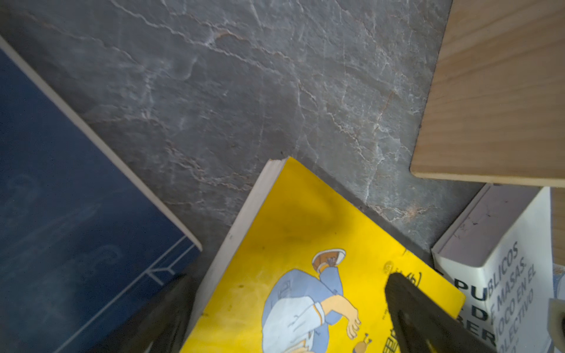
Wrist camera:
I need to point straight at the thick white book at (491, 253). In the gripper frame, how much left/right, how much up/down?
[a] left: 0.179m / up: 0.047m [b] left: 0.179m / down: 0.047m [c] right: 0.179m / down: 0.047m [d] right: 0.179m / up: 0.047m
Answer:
[c] right: 0.179m / down: 0.047m
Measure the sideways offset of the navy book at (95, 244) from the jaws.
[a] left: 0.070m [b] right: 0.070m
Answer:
[a] left: 0.070m
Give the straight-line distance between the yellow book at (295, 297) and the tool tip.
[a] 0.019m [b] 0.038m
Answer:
[a] 0.019m
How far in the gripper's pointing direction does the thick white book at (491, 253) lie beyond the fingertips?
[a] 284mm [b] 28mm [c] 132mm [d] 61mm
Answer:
[d] 61mm
